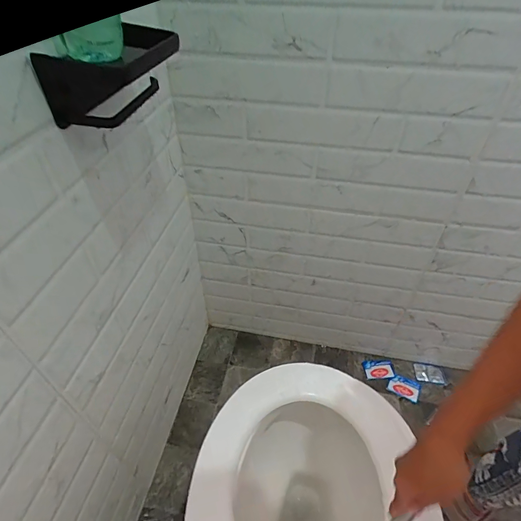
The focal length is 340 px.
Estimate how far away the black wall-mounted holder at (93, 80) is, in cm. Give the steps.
Edge pixels: (40, 88), (179, 43)
Actual span ≈ 17.8 cm
Apparent span = √((179 − 40)² + (88 − 43)²) = 146 px
Depth = focal length × actual span / apparent span = 340 × 17.8 / 146 = 41.5 cm
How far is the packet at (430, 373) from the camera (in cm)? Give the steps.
Edge pixels: (413, 371), (445, 377)
Actual span ≈ 10.2 cm
Apparent span = √((445 − 413)² + (377 − 371)²) = 33 px
Depth = focal length × actual span / apparent span = 340 × 10.2 / 33 = 105.1 cm
